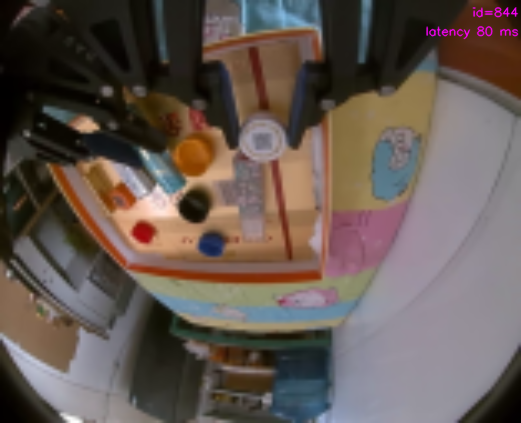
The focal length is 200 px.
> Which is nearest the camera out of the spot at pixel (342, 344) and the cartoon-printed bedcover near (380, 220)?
The cartoon-printed bedcover near (380, 220).
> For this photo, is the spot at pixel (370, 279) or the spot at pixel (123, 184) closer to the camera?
The spot at pixel (123, 184).
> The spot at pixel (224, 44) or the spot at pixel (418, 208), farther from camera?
The spot at pixel (418, 208).
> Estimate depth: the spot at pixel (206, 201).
Approximately 17.8 cm.
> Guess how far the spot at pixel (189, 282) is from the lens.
Approximately 31.4 cm.
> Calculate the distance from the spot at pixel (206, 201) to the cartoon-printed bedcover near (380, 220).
Approximately 17.9 cm.
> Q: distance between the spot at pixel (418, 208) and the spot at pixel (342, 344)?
Approximately 57.5 cm.
